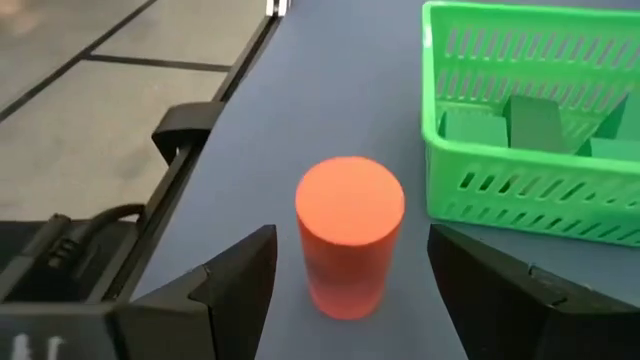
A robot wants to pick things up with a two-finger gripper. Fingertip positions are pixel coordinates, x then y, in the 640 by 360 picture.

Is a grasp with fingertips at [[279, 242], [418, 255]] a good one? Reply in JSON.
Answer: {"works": true}

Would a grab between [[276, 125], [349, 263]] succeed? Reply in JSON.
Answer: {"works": false, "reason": "finger_hits_object"}

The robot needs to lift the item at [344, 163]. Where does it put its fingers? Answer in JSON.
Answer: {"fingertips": [[273, 245], [423, 258]]}

